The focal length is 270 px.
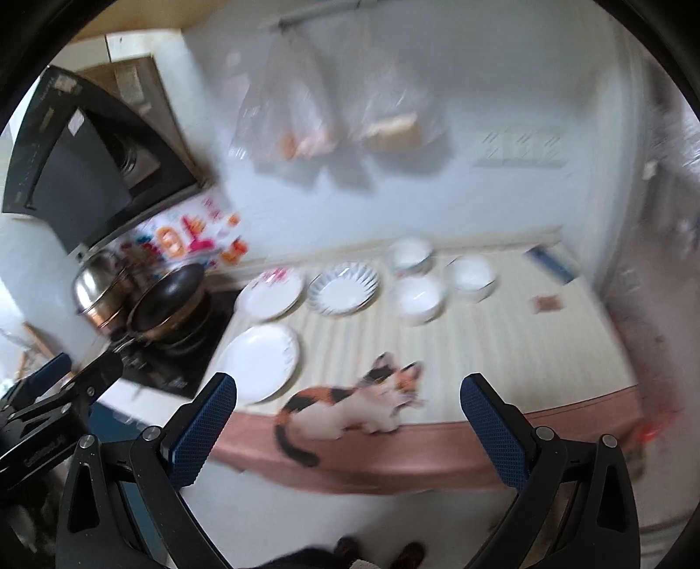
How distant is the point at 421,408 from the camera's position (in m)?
0.443

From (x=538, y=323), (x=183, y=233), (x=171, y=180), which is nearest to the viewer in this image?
(x=538, y=323)

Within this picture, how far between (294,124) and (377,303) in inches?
18.21

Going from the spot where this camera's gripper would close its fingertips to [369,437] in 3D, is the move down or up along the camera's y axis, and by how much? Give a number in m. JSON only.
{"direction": "down", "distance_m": 0.212}

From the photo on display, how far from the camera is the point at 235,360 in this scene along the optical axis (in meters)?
0.627

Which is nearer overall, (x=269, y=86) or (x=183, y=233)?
(x=269, y=86)

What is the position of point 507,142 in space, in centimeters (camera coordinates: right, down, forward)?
(38.6, -37.2, 49.7)

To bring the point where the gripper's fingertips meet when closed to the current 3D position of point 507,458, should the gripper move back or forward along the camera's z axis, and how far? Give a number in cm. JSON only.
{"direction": "back", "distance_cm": 6.1}

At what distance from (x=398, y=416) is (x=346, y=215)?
0.523m

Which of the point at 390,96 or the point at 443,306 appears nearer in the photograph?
the point at 390,96

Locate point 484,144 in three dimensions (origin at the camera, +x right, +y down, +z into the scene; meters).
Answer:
(0.326, -0.361, 0.518)

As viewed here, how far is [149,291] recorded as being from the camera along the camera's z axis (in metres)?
0.740

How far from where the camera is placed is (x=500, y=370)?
0.449 m

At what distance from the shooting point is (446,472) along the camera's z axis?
0.349m

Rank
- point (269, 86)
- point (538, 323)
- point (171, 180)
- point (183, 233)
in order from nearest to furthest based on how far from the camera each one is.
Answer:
1. point (269, 86)
2. point (538, 323)
3. point (171, 180)
4. point (183, 233)

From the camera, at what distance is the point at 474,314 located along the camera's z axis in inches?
22.31

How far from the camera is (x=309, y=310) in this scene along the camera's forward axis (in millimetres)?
708

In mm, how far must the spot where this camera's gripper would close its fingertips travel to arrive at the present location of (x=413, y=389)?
391

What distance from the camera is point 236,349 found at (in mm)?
656

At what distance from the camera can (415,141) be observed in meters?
0.468

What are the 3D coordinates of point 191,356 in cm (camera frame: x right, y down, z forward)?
(-44.9, 17.5, 66.3)

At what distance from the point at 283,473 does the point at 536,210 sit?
2.986ft

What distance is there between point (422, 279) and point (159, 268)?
1029 mm

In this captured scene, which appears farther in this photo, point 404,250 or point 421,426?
point 404,250

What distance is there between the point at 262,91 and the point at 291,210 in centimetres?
35.2

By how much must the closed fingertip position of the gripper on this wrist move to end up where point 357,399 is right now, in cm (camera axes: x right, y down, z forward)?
(1.5, 16.1, 35.3)

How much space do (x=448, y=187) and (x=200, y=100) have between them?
0.692 m
